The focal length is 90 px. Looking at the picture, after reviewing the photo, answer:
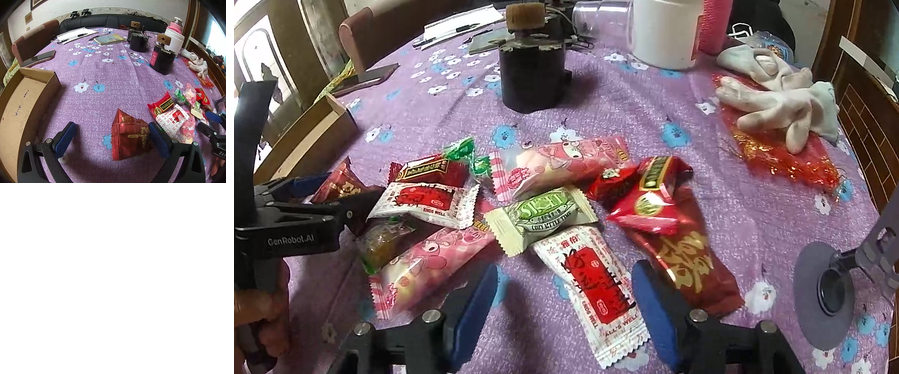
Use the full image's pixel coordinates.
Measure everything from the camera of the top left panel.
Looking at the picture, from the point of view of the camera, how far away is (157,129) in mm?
86

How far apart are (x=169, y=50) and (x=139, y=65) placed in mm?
93

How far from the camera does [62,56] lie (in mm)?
218

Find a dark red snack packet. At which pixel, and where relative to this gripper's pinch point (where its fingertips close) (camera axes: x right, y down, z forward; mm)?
[129,135], offset (18, 3, -52)

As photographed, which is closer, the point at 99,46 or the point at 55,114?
the point at 55,114

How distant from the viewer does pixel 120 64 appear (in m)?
0.187

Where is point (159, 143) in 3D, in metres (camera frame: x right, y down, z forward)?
(0.051, 0.050, 0.073)

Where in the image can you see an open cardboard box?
(21, 98)

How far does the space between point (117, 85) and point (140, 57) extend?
0.130 m

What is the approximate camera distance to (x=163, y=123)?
0.098 meters

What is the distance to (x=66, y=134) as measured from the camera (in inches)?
3.15

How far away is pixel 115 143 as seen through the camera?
0.075 m

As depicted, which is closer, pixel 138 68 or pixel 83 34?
pixel 138 68

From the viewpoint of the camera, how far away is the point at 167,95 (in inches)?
4.93

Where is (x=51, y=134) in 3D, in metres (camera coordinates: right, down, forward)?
(-0.091, 0.057, 0.099)

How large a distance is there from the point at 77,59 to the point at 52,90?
11.9 cm

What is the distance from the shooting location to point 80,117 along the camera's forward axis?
11.9 centimetres

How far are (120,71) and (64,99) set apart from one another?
12.0 centimetres

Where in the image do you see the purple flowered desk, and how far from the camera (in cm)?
(113,73), 17.0 cm

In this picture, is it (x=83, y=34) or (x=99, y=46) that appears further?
(x=83, y=34)
